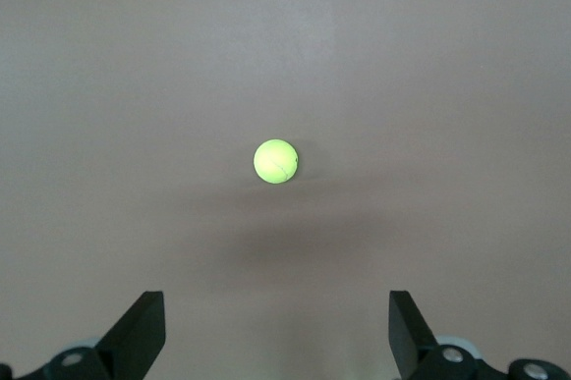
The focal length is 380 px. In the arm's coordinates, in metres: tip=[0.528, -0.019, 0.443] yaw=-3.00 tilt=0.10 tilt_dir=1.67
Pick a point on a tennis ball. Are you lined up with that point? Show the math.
Tennis ball: at (275, 159)
Going straight down, the gripper lands at: (296, 141)
Gap right in the picture: about -0.030 m
Gap up in the picture: about -0.018 m
Picture right, in the arm's axes = (cos(yaw), sin(yaw)) = (cos(-3.00), sin(-3.00)) = (-0.990, -0.141)
Picture up, in the arm's axes = (-sin(yaw), cos(yaw)) = (0.141, -0.990)
Move = gap right * picture right + gap up * picture up = -0.030 * (-0.990, -0.141) + (-0.018) * (0.141, -0.990) = (0.027, 0.022) m
Goal = tip + move = (0.528, -0.019) + (0.027, 0.022) = (0.555, 0.003) m
Distance to move = sqrt(0.027^2 + 0.022^2) = 0.035 m
Lined up (within 0.02 m)? 0.035 >= 0.02, so no
